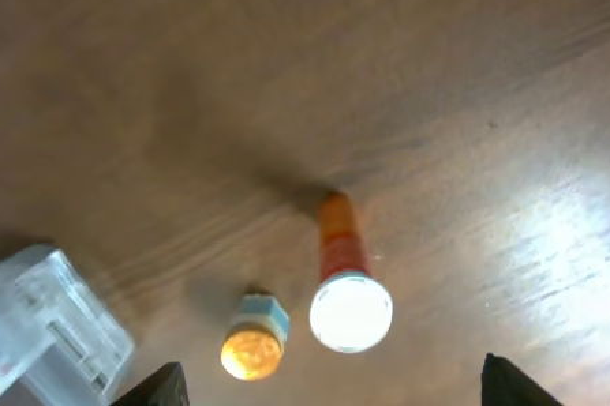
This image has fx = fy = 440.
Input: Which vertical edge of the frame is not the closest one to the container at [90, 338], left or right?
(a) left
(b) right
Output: b
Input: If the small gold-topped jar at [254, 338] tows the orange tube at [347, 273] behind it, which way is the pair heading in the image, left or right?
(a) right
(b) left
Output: b
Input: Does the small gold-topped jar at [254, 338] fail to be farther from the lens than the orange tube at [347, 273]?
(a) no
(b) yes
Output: a
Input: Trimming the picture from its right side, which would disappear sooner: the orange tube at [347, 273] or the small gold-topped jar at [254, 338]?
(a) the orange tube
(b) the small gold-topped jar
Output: a
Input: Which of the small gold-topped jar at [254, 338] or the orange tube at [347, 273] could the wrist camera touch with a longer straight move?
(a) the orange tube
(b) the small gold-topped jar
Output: b
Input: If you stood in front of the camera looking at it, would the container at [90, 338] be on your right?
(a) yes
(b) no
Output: a
